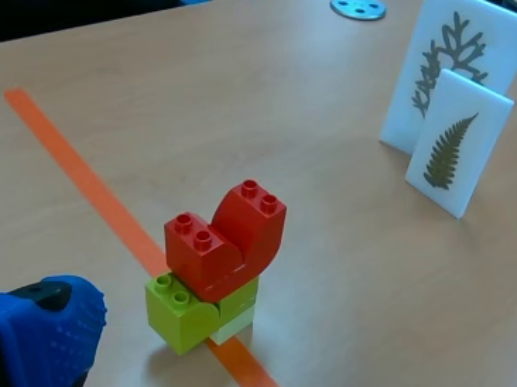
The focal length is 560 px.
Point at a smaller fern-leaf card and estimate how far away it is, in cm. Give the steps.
Pixel: (447, 150)
Endpoints: (434, 185), (459, 120)
Size in the image = √((459 - 434)² + (185 - 120)²) = 70 px
Physical size ≈ 5.8 cm
Depth = focal length × physical size / size in the image = 560 × 5.8 / 70 = 46.4 cm
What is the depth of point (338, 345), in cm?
37.1
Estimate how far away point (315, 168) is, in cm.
49.2
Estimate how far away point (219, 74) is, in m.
0.574
